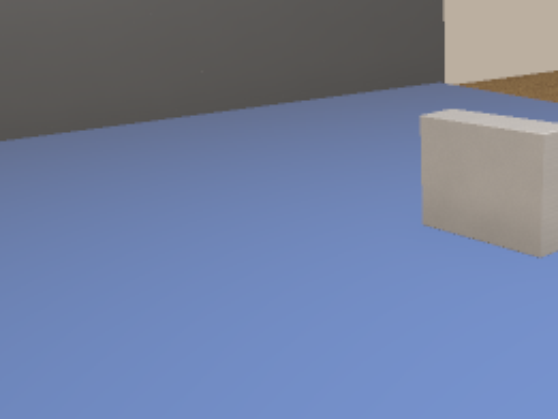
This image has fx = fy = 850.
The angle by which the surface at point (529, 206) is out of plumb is 0 degrees.
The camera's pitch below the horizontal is 16 degrees.
